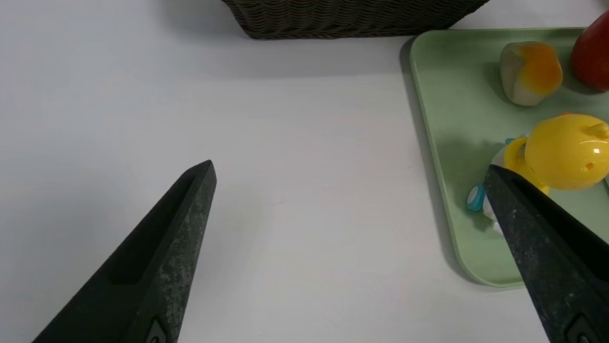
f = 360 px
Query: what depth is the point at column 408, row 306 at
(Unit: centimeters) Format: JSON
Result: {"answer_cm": 28.9}
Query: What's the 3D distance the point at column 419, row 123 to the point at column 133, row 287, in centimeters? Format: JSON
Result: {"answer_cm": 32.8}
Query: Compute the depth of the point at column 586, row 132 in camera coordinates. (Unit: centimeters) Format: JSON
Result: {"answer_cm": 22.1}
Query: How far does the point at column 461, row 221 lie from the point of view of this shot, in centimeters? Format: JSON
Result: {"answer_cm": 31.7}
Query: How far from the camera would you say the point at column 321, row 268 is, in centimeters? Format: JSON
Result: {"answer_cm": 29.9}
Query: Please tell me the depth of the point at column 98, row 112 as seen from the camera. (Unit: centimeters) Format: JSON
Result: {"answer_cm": 34.6}
